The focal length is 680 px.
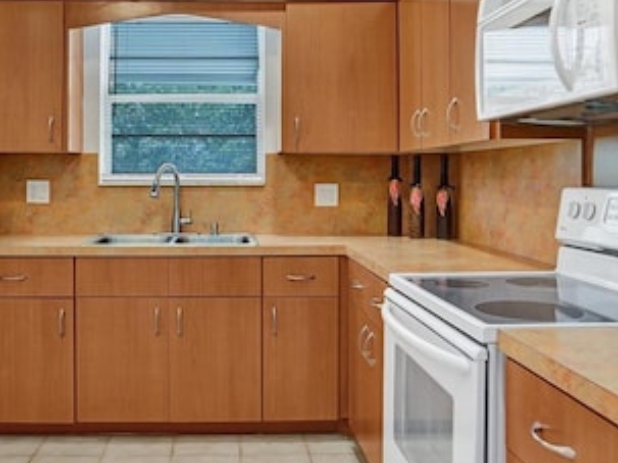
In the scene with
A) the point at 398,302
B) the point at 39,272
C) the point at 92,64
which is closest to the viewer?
the point at 398,302

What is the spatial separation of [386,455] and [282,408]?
960mm

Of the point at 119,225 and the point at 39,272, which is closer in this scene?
the point at 39,272

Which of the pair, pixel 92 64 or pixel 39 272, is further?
pixel 92 64

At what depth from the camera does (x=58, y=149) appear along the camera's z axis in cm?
324

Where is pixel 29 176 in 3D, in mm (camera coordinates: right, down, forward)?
(-1493, -294, 3480)

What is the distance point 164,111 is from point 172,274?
1040mm

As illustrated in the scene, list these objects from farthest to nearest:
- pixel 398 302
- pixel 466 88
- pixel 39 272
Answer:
pixel 39 272 → pixel 466 88 → pixel 398 302

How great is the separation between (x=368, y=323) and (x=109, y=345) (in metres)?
1.19

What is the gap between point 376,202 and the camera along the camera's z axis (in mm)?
3677

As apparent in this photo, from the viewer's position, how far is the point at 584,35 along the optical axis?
1553mm

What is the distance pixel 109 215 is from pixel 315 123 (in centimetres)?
121

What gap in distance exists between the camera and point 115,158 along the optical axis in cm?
357

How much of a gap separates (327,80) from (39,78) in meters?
1.42

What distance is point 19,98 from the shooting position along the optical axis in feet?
10.5

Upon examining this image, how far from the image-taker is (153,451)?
292cm

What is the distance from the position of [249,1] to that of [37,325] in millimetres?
1870

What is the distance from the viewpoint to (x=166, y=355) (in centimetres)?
303

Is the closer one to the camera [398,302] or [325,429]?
[398,302]

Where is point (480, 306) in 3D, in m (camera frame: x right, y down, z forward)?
(0.41, 0.18, 1.71)

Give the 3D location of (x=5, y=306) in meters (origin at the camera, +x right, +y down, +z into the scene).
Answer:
(-1.37, 0.34, 2.95)

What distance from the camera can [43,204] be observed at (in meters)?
3.50

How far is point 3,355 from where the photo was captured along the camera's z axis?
9.71ft
